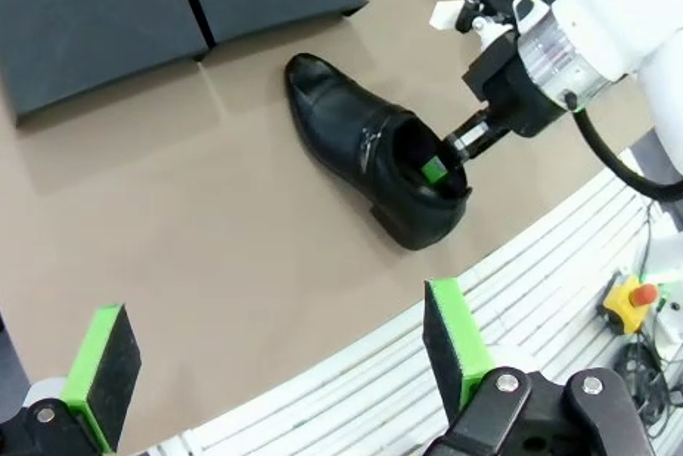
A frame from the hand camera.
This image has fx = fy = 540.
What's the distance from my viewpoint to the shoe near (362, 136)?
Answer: Roughly 53.5 cm.
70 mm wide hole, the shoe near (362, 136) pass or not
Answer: No
